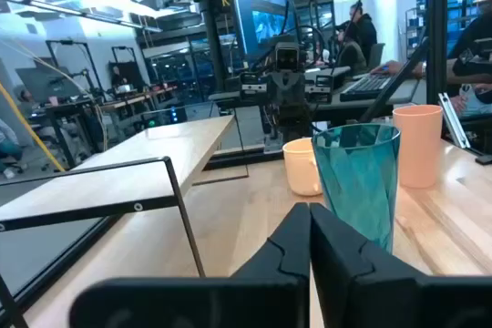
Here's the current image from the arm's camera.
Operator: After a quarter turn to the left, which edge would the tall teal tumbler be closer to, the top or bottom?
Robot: top
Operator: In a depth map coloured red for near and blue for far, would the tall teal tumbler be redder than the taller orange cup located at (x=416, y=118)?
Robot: yes
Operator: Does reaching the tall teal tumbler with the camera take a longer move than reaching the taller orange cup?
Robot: no
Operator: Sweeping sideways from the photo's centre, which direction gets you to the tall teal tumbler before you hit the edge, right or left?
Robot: right
